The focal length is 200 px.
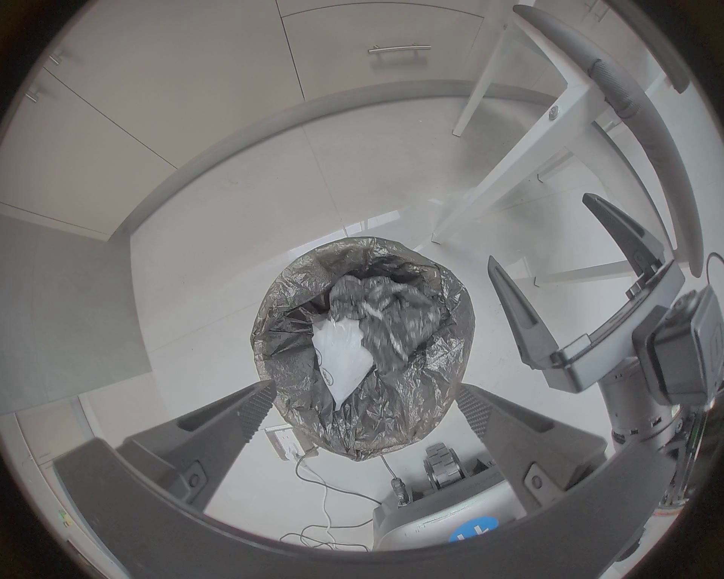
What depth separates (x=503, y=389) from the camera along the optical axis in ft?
1.397

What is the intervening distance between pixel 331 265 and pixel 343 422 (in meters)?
0.173

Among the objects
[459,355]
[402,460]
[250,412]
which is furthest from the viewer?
[402,460]

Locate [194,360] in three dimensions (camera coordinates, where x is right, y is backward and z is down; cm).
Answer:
(-47.1, -42.8, 19.9)

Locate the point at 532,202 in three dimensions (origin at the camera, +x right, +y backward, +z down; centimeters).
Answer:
(52.5, -44.8, -26.7)

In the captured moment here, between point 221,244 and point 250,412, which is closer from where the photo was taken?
point 250,412

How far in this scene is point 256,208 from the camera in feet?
1.471

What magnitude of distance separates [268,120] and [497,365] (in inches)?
35.70

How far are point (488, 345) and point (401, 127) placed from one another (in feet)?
2.113

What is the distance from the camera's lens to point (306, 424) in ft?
0.607

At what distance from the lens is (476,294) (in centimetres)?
43.7

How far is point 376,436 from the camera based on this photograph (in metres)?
0.183

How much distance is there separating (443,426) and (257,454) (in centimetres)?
52.7

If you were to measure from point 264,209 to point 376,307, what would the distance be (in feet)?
1.409

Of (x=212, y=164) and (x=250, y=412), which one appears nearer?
(x=250, y=412)

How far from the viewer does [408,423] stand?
18.2cm

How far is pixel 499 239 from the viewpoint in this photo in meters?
0.443

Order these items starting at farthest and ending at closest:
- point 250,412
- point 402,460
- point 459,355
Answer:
1. point 402,460
2. point 459,355
3. point 250,412

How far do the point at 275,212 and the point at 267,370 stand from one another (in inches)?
15.67

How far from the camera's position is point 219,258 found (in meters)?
0.443

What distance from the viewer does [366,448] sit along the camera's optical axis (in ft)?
0.594

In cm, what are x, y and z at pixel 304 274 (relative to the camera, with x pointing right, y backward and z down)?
(-5.5, -18.5, -1.5)

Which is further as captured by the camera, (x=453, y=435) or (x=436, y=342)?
(x=453, y=435)
